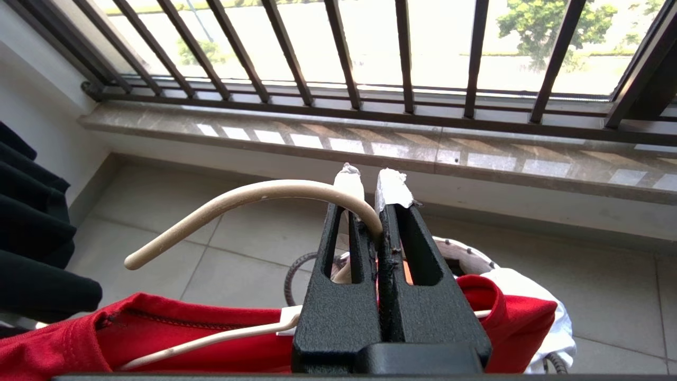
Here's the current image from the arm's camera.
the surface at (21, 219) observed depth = 46.3 centimetres
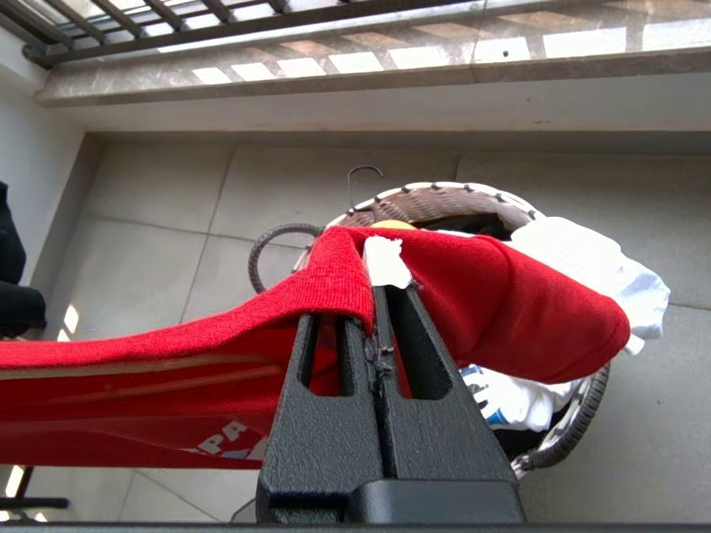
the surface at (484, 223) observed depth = 63.2 centimetres
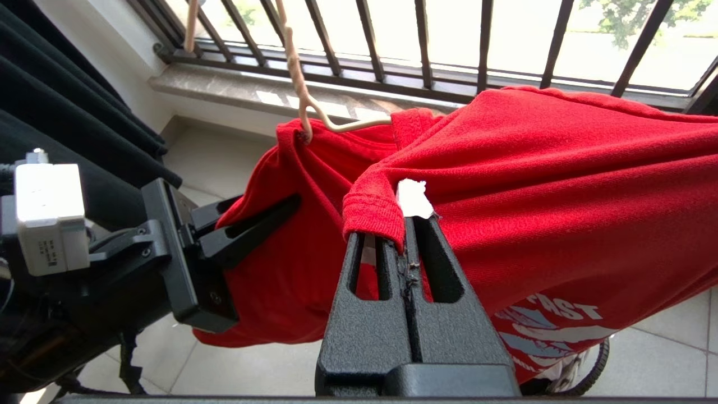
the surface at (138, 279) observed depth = 22.3 centimetres
